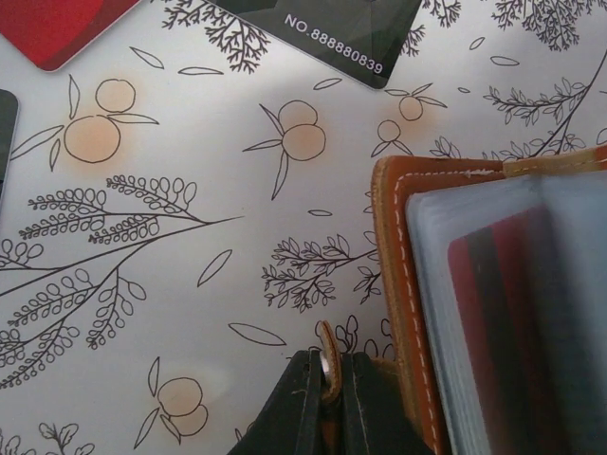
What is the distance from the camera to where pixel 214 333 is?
0.312 ft

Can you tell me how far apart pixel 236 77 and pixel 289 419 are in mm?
75

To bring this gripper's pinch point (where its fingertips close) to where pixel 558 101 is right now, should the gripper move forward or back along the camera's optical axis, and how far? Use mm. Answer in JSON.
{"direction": "forward", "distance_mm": 20}

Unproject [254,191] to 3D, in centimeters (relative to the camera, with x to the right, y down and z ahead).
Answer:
(-1.1, -0.8, 9.8)

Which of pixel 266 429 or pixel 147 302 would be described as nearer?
pixel 266 429

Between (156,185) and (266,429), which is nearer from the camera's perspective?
(266,429)

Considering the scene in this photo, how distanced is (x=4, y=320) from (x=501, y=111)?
5.13 inches

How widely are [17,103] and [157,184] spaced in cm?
3.3

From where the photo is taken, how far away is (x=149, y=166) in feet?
0.31

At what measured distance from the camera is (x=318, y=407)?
0.239 feet

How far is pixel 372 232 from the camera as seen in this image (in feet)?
0.34

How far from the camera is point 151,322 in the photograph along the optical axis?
9.3cm

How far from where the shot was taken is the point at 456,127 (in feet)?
0.36

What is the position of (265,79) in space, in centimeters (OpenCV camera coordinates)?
(-0.9, -3.6, 10.0)

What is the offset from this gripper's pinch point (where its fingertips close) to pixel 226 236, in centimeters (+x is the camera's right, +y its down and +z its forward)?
(-2.5, -3.2, 0.2)

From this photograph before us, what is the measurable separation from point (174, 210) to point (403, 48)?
71 millimetres

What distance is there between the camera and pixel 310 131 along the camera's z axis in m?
0.10

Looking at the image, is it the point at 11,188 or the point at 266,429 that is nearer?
the point at 266,429

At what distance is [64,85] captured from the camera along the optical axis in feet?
0.30

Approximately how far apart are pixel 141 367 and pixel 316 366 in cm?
3.9

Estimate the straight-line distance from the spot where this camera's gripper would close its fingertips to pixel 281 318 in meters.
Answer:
0.02

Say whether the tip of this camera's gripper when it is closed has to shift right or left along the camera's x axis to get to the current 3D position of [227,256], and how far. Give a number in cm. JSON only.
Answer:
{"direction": "left", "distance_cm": 2.5}

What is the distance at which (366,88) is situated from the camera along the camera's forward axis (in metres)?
0.10

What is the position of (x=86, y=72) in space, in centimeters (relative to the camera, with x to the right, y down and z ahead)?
(-4.8, -3.4, 9.3)

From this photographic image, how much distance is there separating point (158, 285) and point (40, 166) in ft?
0.12
